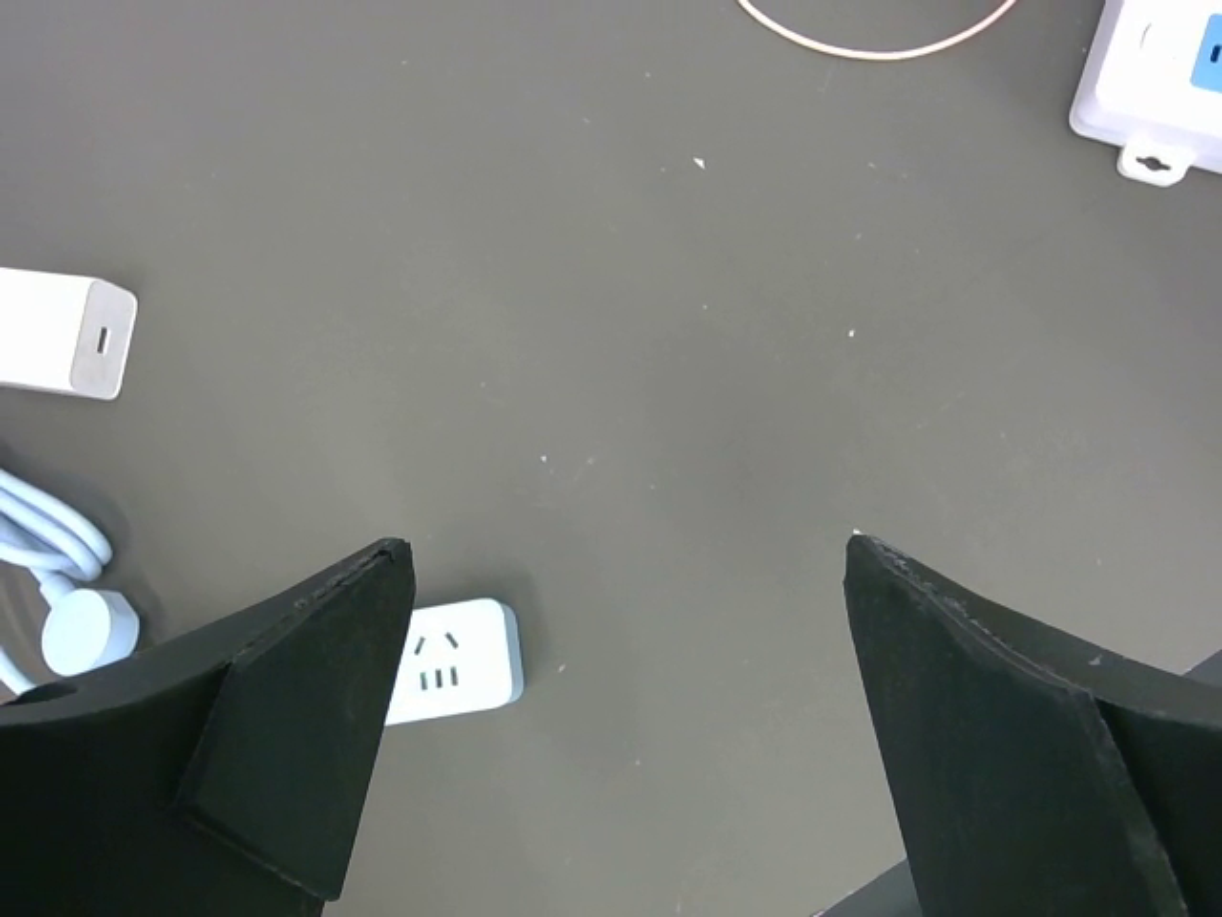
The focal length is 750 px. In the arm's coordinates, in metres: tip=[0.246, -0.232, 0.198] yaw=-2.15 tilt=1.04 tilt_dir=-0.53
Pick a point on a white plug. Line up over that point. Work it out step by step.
White plug: pixel (461, 667)
Spot straight below the gripper: (666, 571)
Error right in the picture ≈ -0.082 m
Error up in the picture ≈ -0.039 m
Picture right, in the arm's axes = (cos(yaw), sin(yaw)) = (cos(-2.15), sin(-2.15)) = (-0.547, -0.837)
Picture up, in the arm's axes = (-sin(yaw), cos(yaw)) = (0.837, -0.547)
Move = error right × picture right + error up × picture up = -0.082 × (-0.547, -0.837) + (-0.039) × (0.837, -0.547) = (0.012, 0.090) m
New position = tip + move = (0.246, -0.232) + (0.012, 0.090) = (0.258, -0.142) m
Length of the move = √(0.012² + 0.090²) = 0.091 m
Already lined up (within 0.02 m)? 0.091 ≥ 0.02, so no
